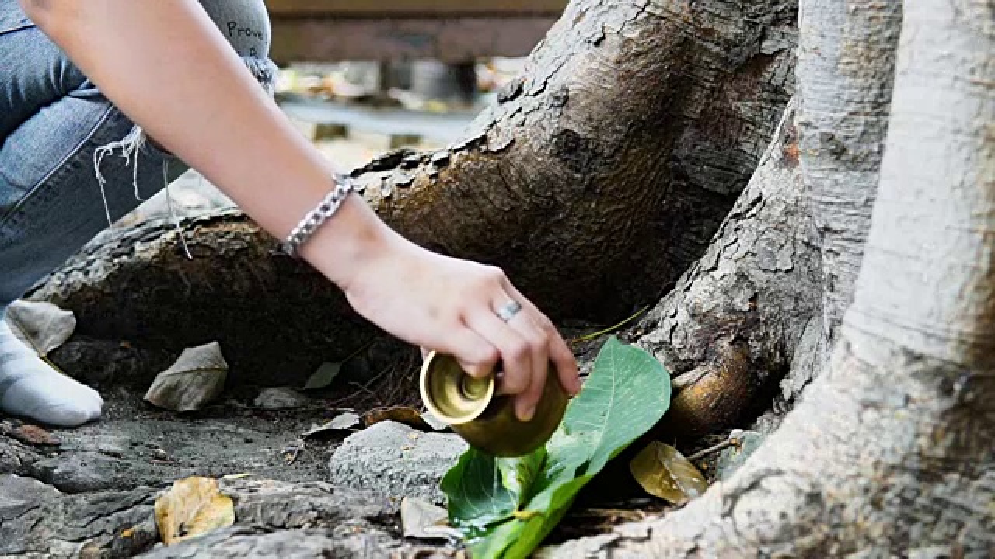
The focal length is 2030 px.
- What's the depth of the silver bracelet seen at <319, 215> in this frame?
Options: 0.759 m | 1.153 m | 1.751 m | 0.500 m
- 1.153 m
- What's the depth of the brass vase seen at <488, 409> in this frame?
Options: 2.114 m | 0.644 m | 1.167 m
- 1.167 m
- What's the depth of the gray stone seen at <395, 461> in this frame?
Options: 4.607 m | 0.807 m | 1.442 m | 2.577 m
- 1.442 m
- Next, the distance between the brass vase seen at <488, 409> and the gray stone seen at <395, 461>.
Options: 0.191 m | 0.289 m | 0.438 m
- 0.289 m
